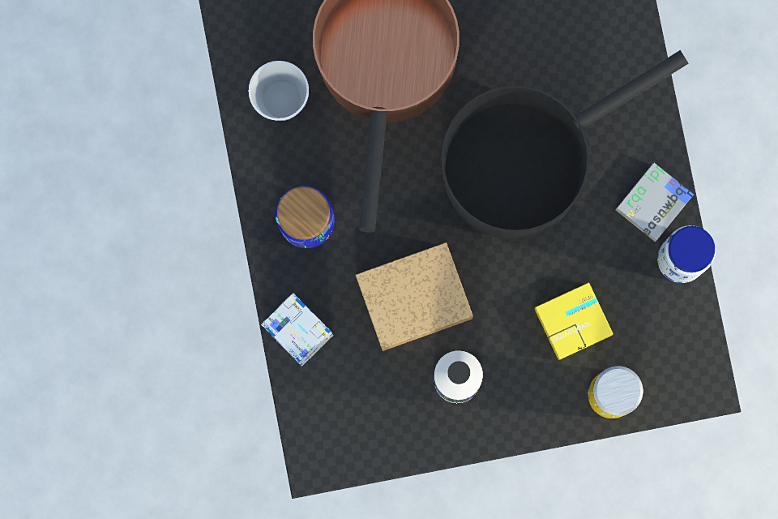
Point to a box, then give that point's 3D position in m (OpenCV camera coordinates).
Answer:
(654,202), at (0.367, -0.079, 3.337)

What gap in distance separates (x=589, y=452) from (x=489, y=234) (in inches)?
38.17

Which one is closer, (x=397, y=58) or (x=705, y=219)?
(x=397, y=58)

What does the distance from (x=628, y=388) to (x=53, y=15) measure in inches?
61.23

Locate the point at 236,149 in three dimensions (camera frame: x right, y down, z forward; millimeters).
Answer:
(-214, -154, 3380)

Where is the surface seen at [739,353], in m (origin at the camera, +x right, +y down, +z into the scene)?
(0.616, 0.164, 4.233)

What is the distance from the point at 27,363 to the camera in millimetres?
4251

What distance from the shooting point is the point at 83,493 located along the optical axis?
4.227 m

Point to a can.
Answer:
(615, 392)

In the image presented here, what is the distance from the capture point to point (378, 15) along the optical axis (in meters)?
3.392

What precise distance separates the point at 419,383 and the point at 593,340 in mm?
249

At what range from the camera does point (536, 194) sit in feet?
11.034

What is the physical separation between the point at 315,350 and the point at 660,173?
538 mm

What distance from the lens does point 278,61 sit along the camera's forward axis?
331.2cm

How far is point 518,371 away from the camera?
10.967 ft

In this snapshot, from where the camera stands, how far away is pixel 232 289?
425.9cm

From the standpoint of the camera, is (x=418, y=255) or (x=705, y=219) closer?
(x=418, y=255)

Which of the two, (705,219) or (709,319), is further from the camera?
(705,219)

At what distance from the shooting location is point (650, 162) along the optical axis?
3369 millimetres
